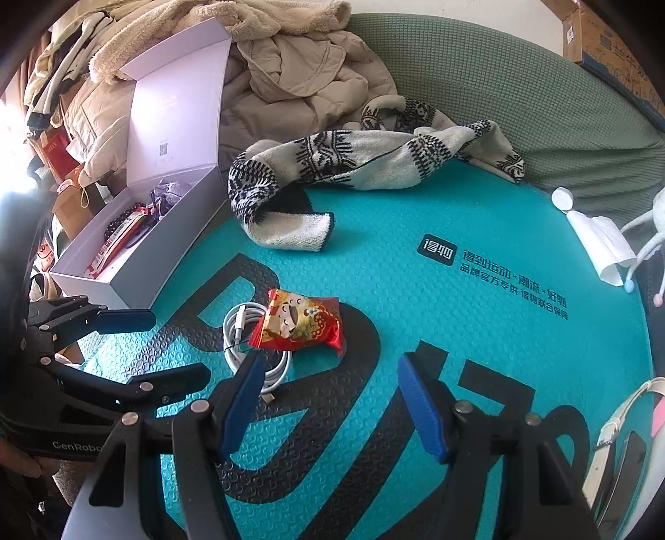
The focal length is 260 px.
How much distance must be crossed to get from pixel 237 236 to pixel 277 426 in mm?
214

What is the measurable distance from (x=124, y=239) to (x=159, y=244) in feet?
0.501

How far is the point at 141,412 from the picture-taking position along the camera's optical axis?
8.2cm

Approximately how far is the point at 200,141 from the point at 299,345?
328mm

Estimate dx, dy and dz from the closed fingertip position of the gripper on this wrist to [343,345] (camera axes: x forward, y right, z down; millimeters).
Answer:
(62, 9, 8)

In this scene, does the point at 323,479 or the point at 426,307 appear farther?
the point at 426,307

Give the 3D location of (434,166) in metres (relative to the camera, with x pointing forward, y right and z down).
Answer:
(0.292, 0.139, -0.160)

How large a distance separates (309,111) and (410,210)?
0.966 ft

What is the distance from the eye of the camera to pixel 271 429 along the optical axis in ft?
0.498

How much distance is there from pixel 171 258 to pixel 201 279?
52 millimetres

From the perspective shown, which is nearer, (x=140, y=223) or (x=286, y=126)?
(x=140, y=223)

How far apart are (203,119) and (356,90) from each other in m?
0.302

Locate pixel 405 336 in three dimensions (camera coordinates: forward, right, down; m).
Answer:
(0.191, 0.059, 0.039)

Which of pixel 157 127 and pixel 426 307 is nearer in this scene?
pixel 426 307

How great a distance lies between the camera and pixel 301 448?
143 mm

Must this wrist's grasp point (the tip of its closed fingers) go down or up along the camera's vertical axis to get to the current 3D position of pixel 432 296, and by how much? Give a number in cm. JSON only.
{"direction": "up", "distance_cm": 2.8}

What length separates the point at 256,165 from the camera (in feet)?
0.894

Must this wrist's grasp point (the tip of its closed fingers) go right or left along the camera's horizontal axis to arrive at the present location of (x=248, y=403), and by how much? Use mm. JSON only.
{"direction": "left", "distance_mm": 34}

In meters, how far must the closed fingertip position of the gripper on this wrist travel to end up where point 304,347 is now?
0.054

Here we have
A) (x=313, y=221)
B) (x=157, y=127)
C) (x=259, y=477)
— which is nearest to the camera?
(x=259, y=477)

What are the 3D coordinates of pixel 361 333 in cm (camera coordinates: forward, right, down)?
(19.6, 2.4, 3.6)

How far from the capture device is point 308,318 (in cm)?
17.3

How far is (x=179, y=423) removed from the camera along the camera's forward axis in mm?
62

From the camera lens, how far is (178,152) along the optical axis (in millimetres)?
304

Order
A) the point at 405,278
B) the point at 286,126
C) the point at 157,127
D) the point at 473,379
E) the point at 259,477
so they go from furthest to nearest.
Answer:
1. the point at 286,126
2. the point at 157,127
3. the point at 405,278
4. the point at 473,379
5. the point at 259,477

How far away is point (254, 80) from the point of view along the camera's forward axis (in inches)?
14.14

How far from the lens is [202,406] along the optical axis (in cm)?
7.3
